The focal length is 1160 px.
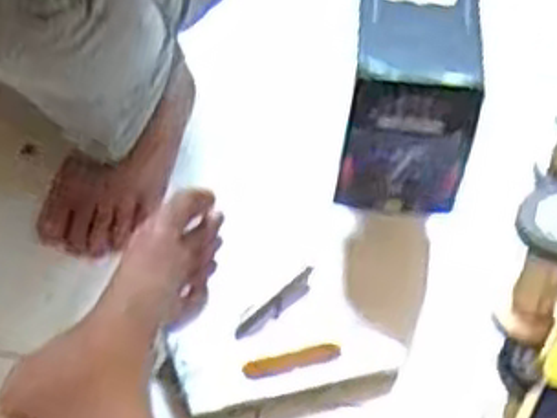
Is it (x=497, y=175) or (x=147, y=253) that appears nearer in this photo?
(x=147, y=253)

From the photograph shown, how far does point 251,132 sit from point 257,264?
0.613ft

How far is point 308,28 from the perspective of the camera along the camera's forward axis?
125.6cm

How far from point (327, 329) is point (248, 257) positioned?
0.097 m

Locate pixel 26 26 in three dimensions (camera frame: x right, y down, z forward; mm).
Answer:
(-156, -113, 715)

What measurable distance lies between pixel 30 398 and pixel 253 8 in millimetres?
585

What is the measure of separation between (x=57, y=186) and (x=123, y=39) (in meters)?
0.226

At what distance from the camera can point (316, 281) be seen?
99.1 centimetres

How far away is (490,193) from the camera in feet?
3.524

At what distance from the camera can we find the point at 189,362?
35.54 inches

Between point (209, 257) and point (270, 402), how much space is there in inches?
5.01

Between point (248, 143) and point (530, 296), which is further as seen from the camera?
point (248, 143)

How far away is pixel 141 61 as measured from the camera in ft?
3.003

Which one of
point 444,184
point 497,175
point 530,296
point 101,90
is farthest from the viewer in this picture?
point 497,175

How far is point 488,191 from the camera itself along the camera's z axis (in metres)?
1.077

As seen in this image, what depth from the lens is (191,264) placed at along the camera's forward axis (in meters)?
0.929

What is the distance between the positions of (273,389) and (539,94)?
16.96 inches

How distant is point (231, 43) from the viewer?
1.233 metres

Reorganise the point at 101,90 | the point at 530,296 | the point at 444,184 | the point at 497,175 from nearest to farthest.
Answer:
the point at 530,296
the point at 101,90
the point at 444,184
the point at 497,175

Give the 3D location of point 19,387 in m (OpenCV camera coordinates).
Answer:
(-0.195, 0.134, 0.851)

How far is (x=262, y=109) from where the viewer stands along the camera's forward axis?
3.798 feet

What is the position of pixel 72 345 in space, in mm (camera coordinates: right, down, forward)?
(-154, 101, 849)
